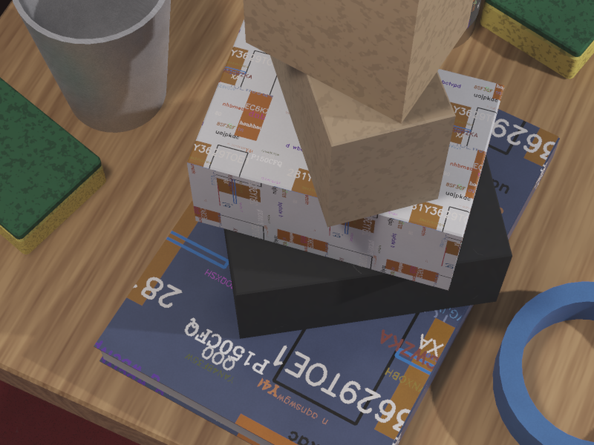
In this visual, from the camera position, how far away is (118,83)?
67.4 cm

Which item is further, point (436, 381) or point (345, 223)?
point (436, 381)

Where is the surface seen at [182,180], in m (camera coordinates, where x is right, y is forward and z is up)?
(-0.065, 0.716, 0.024)

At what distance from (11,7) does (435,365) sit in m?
0.343

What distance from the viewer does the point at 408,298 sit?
0.635 m

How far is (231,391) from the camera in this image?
25.01 inches

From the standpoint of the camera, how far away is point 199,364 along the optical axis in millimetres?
642

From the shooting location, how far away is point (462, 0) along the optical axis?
476mm

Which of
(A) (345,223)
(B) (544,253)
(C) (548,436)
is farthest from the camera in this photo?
(B) (544,253)

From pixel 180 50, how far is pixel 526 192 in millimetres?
225

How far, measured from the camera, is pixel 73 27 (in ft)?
2.367

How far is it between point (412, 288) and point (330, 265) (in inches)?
1.84

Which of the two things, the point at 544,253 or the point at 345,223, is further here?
the point at 544,253

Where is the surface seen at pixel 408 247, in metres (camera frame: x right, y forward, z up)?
(0.051, 0.570, -0.011)

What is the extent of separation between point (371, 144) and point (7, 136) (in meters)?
0.281

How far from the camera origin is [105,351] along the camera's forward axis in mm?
645

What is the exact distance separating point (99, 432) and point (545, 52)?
0.737 m

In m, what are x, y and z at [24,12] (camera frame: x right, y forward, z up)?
(-0.138, 0.638, 0.106)

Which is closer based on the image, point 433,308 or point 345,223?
point 345,223

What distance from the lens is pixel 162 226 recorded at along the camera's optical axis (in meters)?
0.702

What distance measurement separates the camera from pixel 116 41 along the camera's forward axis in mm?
633

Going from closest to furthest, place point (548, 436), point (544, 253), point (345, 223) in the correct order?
point (345, 223) → point (548, 436) → point (544, 253)

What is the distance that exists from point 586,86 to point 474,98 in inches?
7.52
